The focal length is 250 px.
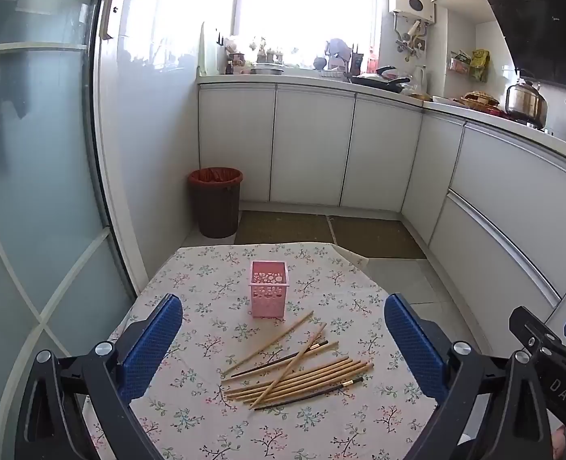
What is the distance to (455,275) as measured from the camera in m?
0.861

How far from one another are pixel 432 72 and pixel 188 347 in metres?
2.030

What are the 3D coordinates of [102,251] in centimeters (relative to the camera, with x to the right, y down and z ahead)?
(-37.0, 4.5, 41.2)

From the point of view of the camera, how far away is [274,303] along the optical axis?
48.8 cm

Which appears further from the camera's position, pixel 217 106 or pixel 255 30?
pixel 255 30

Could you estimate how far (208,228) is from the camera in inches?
46.70

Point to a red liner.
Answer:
[216, 176]

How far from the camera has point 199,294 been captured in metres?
0.548

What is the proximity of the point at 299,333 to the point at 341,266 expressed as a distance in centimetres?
25.1

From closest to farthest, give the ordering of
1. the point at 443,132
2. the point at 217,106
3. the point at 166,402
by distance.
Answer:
the point at 166,402 → the point at 443,132 → the point at 217,106

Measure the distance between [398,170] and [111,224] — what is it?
1.362m

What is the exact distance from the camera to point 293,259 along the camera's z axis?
67.1 cm

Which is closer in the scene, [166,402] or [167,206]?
[166,402]

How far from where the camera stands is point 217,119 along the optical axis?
3.811 feet

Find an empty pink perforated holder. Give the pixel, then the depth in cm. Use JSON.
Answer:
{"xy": [268, 288], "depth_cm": 46.5}

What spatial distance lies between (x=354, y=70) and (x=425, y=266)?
135.7 centimetres

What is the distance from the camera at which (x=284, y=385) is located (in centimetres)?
36.8

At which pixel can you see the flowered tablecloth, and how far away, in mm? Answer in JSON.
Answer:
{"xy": [245, 439], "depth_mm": 277}

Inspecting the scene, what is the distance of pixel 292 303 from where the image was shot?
0.547 meters

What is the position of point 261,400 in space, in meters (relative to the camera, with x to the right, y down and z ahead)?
(-0.036, 0.281, 0.341)
